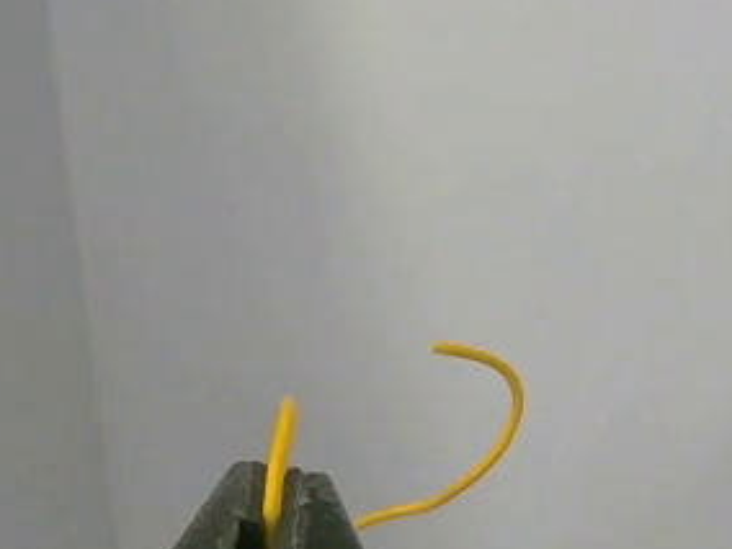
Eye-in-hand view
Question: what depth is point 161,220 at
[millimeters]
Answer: around 590mm

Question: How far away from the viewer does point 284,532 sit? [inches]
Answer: around 4.6in

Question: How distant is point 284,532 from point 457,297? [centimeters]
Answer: around 33.3cm

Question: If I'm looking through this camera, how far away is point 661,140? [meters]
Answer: around 0.374m

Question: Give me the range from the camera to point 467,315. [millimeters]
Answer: around 444mm

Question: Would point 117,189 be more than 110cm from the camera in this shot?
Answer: no

